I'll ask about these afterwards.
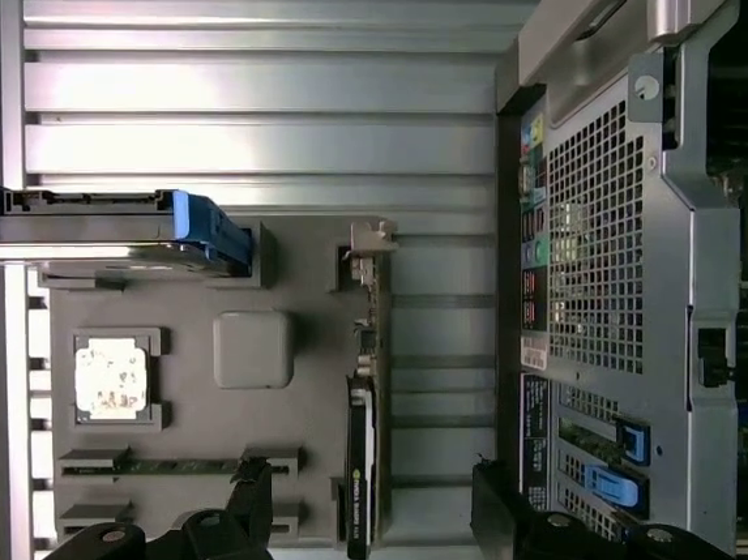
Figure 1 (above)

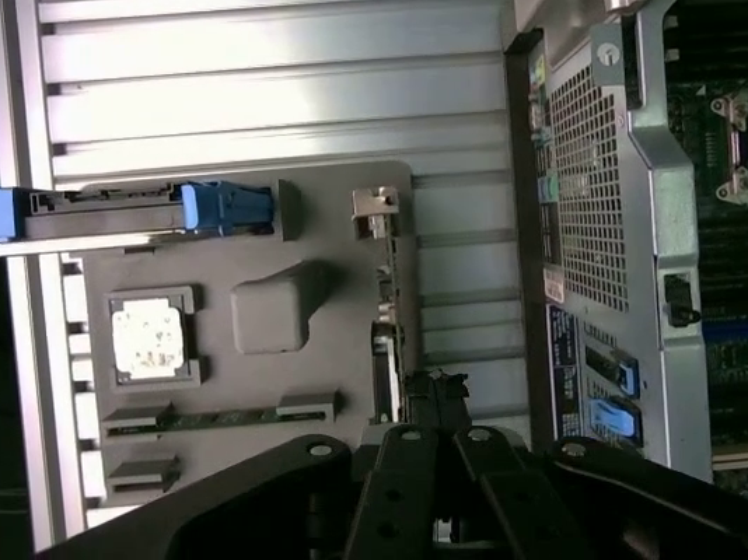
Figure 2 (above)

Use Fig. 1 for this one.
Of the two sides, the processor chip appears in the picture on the left.
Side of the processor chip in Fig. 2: left.
